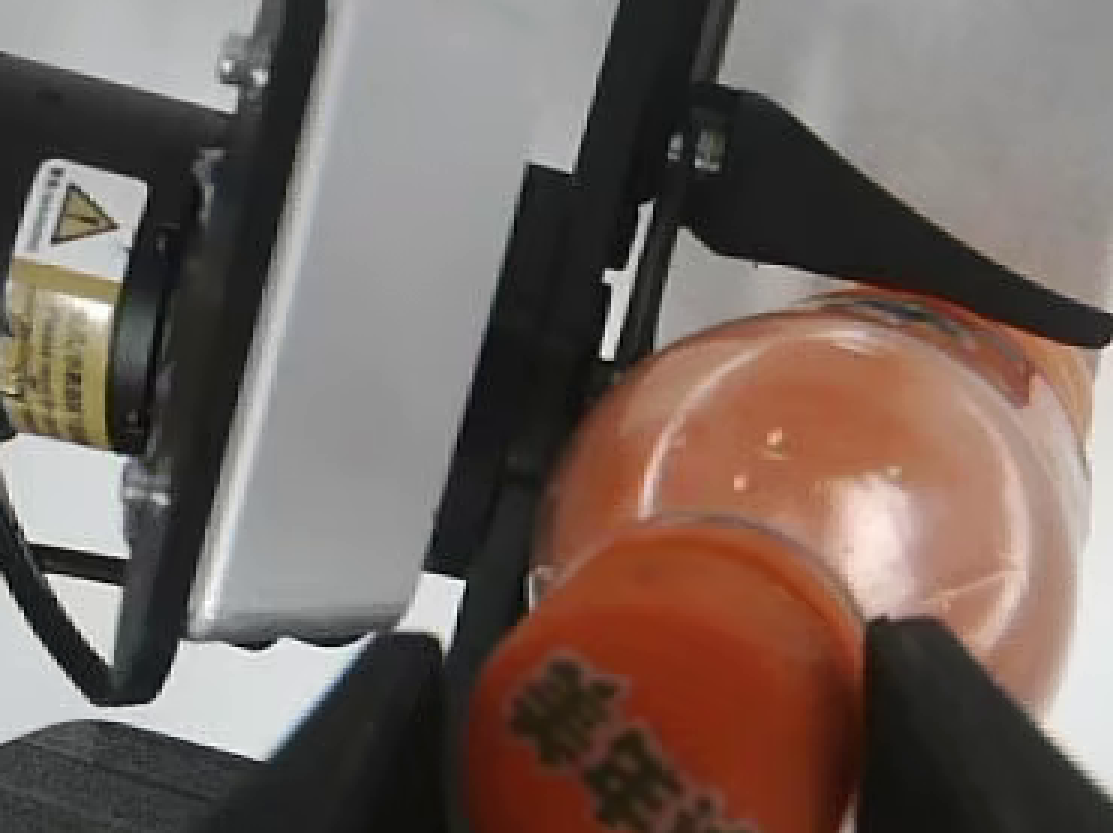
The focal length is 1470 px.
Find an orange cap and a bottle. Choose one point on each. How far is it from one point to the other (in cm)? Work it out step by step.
Orange cap: pixel (666, 723), depth ≈ 10.7 cm
Bottle: pixel (804, 473), depth ≈ 14.5 cm
Gap in the image plane ≈ 2.2 cm
Depth gap = 14.5 - 10.7 = 3.8 cm
Distance = sqrt(gap in the image plane^2 + depth gap^2) = sqrt(2.2^2 + 3.8^2) = 4.4 cm
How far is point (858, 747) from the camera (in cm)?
11.2
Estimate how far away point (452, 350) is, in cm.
15.2
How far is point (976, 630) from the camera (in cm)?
14.4
